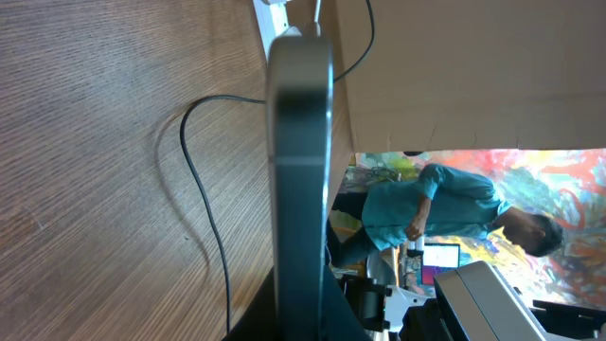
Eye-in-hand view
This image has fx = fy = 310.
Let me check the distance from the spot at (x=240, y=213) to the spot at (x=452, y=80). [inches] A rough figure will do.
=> 26 inches.
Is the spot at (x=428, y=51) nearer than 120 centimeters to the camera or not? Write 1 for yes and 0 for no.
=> 1
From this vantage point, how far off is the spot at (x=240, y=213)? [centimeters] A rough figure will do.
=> 39 centimeters.
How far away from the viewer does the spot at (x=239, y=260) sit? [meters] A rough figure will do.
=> 0.39 meters.
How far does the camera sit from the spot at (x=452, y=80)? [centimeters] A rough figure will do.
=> 77 centimeters.
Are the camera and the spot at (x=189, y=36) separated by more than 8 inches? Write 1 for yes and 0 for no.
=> 1
